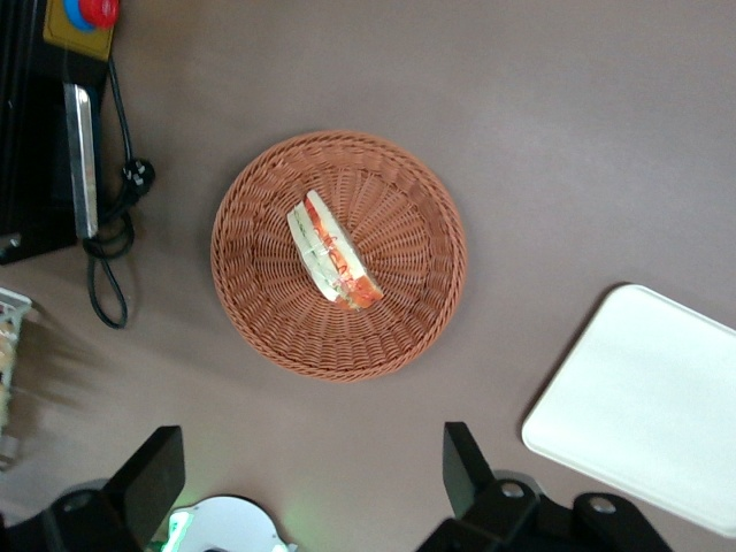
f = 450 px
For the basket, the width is 0.29 metres.
